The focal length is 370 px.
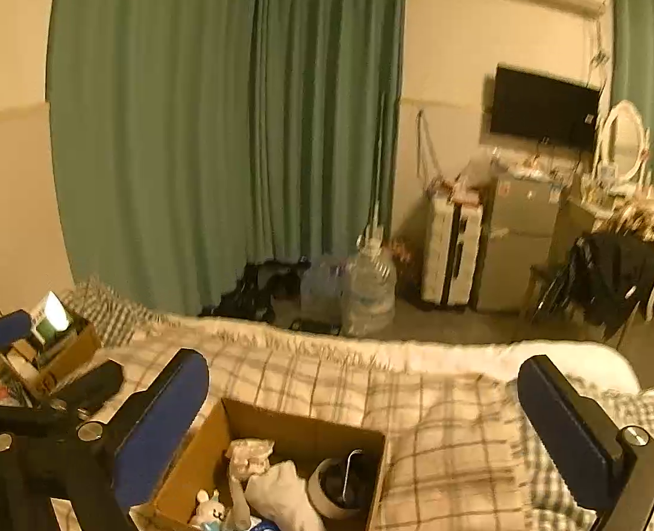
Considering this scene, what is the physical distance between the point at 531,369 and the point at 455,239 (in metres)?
1.89

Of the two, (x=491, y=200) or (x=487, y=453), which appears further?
(x=491, y=200)

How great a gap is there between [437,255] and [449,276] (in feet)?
0.48

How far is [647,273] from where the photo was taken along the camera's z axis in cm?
100.7

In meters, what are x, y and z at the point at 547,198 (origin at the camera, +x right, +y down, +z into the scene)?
(1.191, -0.355, 1.744)

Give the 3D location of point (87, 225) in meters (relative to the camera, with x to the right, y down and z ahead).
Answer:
(-0.769, -0.115, 1.004)

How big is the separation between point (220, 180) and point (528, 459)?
1.93m

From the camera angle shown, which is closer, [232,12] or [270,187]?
[232,12]

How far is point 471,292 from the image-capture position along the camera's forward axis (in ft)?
6.75

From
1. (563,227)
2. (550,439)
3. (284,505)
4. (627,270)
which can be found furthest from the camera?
(563,227)

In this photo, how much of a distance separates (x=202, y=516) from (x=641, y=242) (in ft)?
5.11

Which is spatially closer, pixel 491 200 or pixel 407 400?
pixel 407 400

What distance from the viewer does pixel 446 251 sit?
1913 millimetres

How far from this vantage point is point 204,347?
0.66 m

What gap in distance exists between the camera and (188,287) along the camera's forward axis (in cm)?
173.1

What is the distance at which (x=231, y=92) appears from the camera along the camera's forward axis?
1917 mm

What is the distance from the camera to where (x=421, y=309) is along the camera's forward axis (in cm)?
207.9

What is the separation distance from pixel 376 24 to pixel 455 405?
2.19 m

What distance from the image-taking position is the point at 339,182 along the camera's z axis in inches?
91.75

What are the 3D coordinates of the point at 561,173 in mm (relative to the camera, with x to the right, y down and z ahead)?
(1480, -580, 1967)

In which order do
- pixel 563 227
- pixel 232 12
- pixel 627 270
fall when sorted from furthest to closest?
pixel 563 227, pixel 232 12, pixel 627 270

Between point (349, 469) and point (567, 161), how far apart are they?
2318 millimetres

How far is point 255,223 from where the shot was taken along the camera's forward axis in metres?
2.49
